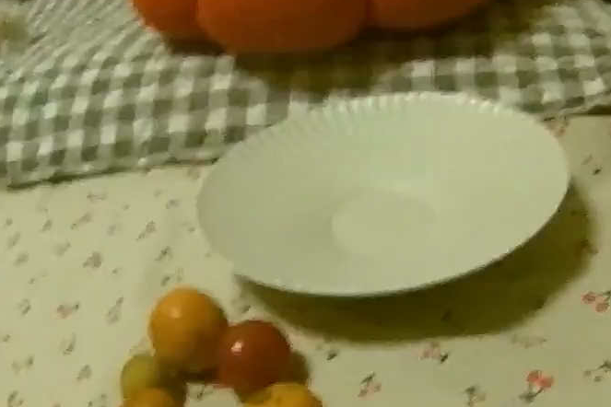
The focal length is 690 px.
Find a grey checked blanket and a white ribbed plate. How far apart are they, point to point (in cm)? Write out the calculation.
Grey checked blanket: at (97, 95), depth ~ 55.0 cm
White ribbed plate: at (399, 191), depth ~ 42.6 cm
Gap in the image plane ~ 24.3 cm
Depth gap = 55.0 - 42.6 = 12.4 cm
Distance = sqrt(gap in the image plane**2 + depth gap**2) = sqrt(24.3**2 + 12.4**2) = 27.3 cm
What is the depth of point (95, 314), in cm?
39.7
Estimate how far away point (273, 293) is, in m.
0.375
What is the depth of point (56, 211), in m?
0.520
